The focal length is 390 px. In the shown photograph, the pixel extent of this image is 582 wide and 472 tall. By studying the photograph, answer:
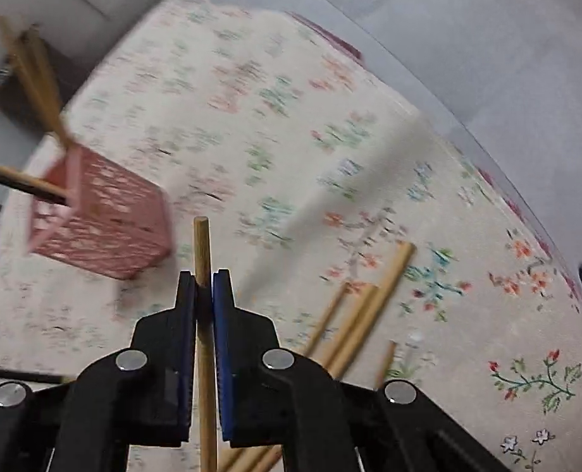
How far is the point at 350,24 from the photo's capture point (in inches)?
25.04

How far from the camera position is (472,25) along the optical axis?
0.512m

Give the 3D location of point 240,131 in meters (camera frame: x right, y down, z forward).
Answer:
(-0.041, -0.087, 0.314)

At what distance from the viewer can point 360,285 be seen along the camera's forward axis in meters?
0.229

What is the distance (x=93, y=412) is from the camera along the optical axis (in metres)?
0.060

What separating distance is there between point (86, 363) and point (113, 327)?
0.164 feet

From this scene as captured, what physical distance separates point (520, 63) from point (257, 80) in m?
0.415

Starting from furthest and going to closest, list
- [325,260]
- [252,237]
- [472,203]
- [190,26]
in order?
[190,26]
[252,237]
[325,260]
[472,203]

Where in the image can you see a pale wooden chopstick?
(205, 378)

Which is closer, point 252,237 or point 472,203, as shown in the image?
point 472,203

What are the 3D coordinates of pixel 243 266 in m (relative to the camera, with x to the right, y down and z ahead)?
(-0.032, 0.021, 0.267)

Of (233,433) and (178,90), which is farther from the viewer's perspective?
(178,90)

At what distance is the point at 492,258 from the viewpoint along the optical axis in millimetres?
194

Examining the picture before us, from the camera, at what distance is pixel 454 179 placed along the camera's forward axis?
0.216 metres

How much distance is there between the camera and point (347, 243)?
0.241 meters

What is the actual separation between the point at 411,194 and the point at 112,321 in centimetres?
26.9

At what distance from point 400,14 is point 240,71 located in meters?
0.422

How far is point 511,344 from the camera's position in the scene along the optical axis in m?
0.176
